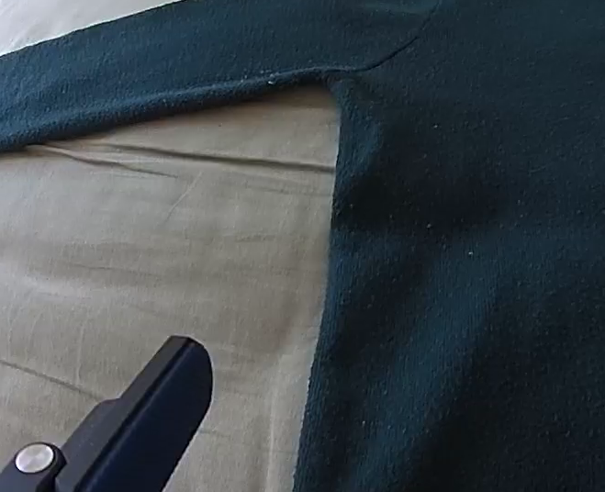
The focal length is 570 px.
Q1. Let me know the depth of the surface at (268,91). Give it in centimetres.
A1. 33.6 centimetres or so.

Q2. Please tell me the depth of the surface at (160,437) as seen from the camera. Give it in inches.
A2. Maybe 3.7 inches.

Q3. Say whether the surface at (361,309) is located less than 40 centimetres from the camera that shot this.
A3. Yes.

